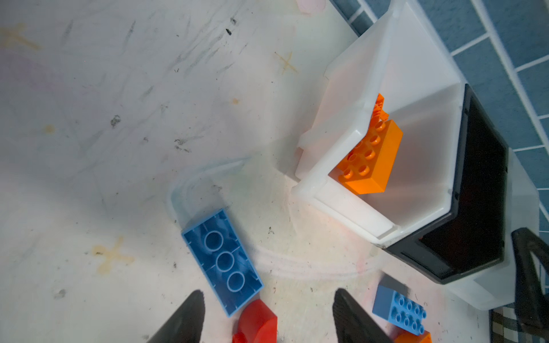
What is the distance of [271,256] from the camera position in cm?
17.4

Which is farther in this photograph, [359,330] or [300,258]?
[300,258]

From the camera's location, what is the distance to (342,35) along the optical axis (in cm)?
24.6

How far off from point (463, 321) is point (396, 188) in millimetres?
302

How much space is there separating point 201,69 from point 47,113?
0.337 ft

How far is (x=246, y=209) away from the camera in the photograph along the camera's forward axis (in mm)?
168

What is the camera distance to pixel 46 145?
0.378 ft

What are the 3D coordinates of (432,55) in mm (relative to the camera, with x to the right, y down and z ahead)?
(160, -117, 187)

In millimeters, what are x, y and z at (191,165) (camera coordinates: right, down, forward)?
(-61, -14, 151)

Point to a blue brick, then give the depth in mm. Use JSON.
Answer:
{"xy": [223, 261], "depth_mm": 138}

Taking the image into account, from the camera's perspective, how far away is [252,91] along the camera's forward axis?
0.182 metres

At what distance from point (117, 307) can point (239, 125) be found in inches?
5.90

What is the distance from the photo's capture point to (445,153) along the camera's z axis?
0.588 feet

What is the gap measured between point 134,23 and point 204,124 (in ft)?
0.270

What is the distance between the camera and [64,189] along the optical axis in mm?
117

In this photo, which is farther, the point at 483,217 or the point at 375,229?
the point at 483,217

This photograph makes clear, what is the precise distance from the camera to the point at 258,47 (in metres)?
0.190

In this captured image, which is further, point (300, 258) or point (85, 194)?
point (300, 258)
